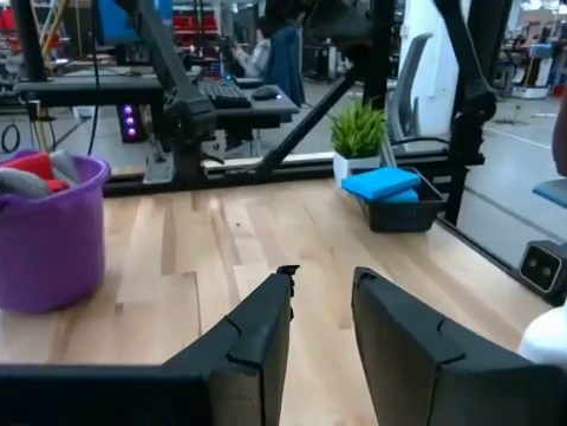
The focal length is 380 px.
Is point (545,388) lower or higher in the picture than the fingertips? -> lower
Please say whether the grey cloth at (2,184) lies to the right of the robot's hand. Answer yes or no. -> no
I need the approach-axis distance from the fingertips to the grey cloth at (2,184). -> 19.5 cm
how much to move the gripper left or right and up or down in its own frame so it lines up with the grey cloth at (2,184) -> left by 23.8 cm and down by 2.3 cm
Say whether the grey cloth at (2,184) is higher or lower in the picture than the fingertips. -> higher
